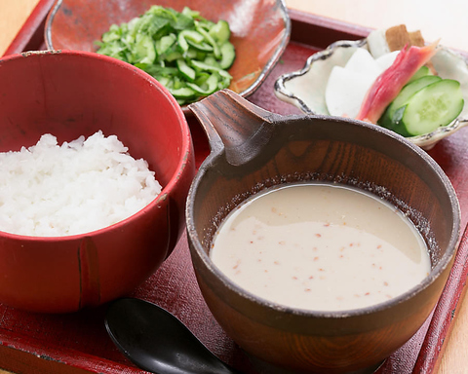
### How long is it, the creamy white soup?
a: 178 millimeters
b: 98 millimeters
b

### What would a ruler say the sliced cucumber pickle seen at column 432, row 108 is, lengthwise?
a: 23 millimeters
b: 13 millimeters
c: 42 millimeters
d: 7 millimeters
c

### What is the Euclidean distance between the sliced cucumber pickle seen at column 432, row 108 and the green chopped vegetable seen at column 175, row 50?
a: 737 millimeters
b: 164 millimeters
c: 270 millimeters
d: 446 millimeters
b

